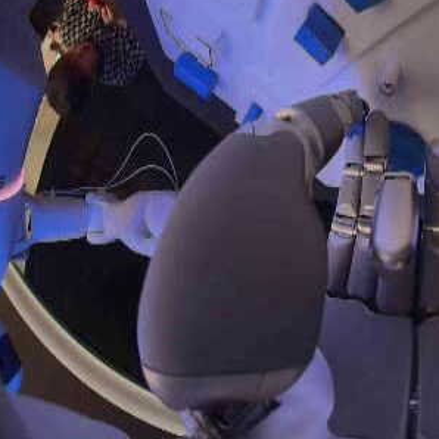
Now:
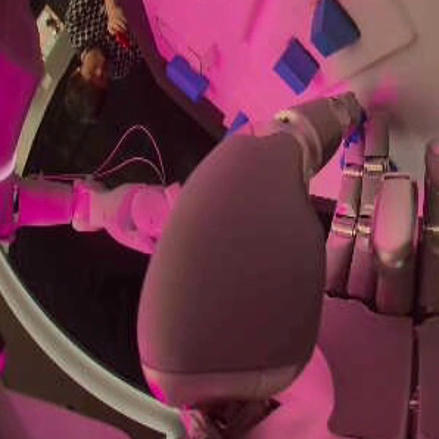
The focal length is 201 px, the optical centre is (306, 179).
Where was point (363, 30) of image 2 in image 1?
out of view
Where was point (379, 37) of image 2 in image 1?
out of view
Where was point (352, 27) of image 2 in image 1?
out of view
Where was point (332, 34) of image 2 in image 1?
out of view
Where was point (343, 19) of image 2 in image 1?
out of view
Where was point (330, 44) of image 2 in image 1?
out of view
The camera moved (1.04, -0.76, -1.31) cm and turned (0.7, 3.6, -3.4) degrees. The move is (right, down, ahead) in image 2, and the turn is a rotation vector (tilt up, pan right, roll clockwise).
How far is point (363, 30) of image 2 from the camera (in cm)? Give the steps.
Match in image 1: out of view, so can't triangulate
Depth by eye ≈ 8.0 cm
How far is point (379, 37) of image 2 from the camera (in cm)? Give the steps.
Match in image 1: out of view, so can't triangulate
Depth by eye ≈ 7.8 cm
